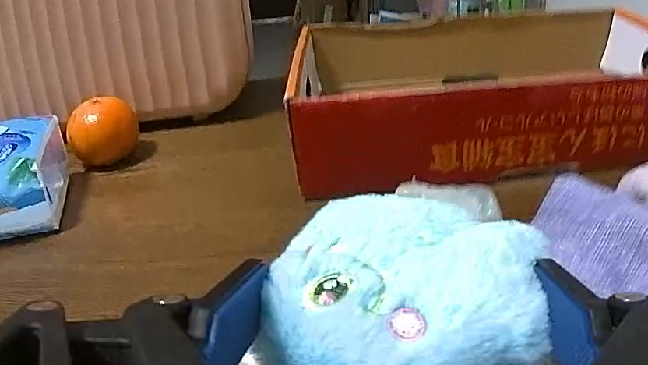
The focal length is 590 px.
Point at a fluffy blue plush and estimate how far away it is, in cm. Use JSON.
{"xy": [403, 312], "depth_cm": 12.9}
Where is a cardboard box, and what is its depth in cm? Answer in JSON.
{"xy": [463, 100], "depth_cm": 35.7}
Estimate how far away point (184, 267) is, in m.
0.309
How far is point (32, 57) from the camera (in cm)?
45.6
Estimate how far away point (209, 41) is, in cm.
48.7
